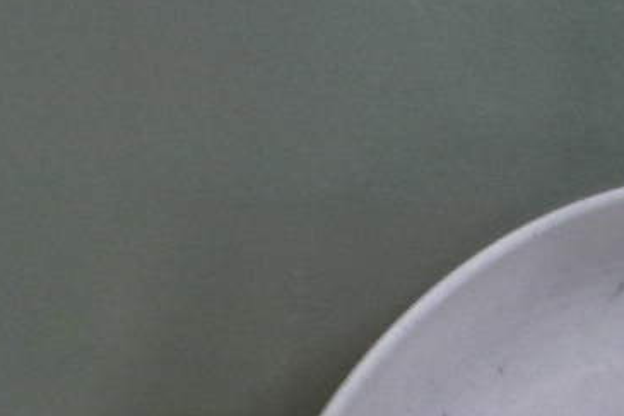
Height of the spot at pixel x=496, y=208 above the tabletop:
0 cm.
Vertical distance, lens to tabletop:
16 cm.
